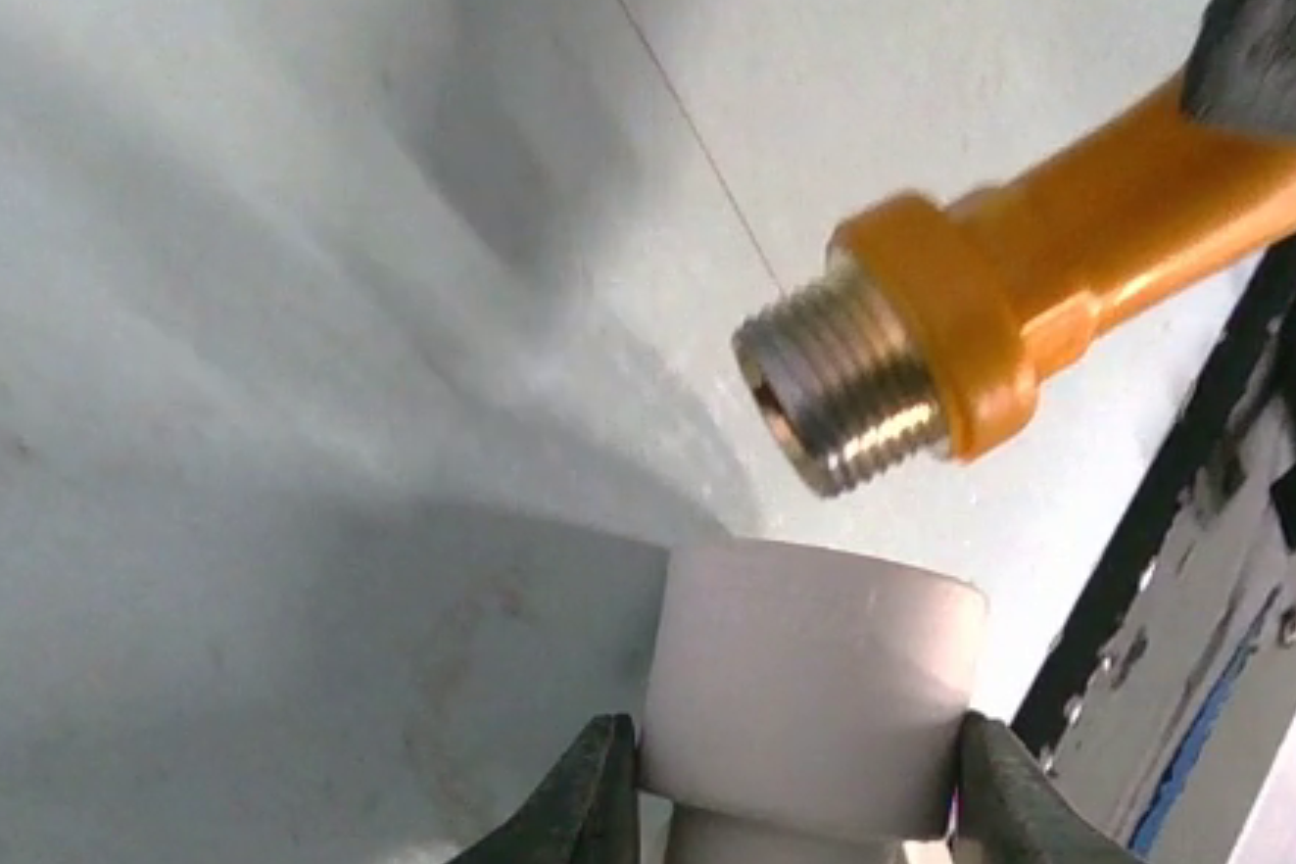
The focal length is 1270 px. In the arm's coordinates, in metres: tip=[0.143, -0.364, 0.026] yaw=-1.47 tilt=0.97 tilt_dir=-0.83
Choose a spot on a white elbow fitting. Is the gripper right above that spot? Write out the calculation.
White elbow fitting: at (821, 645)
Going straight down, the gripper lands at: (678, 689)
Error right in the image ≈ -0.010 m, after correcting for the viewing angle (in raw pixels, the point is right of the landing spot)
Error up in the image ≈ 0.019 m
Image right, in the arm's axes = (cos(yaw), sin(yaw)) = (cos(-1.47), sin(-1.47)) = (0.101, -0.995)
Image up, in the arm's axes = (-sin(yaw), cos(yaw)) = (0.995, 0.101)
Move = error right × image right + error up × image up = -0.010 × (0.101, -0.995) + 0.019 × (0.995, 0.101) = (0.018, 0.012) m
Target = tip + move = (0.143, -0.364) + (0.018, 0.012) = (0.161, -0.352) m
Length of the move = √(0.018² + 0.012²) = 0.022 m
Lined up (within 0.02 m)? 0.022 ≥ 0.02, so no
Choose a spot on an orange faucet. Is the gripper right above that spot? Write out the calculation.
Orange faucet: at (897, 365)
Going straight down, the gripper lands at: (678, 689)
Error right in the image ≈ -0.004 m
Error up in the image ≈ 0.048 m
Image right, in the arm's axes = (cos(yaw), sin(yaw)) = (cos(-1.47), sin(-1.47)) = (0.101, -0.995)
Image up, in the arm's axes = (-sin(yaw), cos(yaw)) = (0.995, 0.101)
Move = error right × image right + error up × image up = -0.004 × (0.101, -0.995) + 0.048 × (0.995, 0.101) = (0.047, 0.009) m
Target = tip + move = (0.143, -0.364) + (0.047, 0.009) = (0.190, -0.355) m
Length of the move = √(0.047² + 0.009²) = 0.048 m
Lined up (within 0.02 m)? 0.048 ≥ 0.02, so no
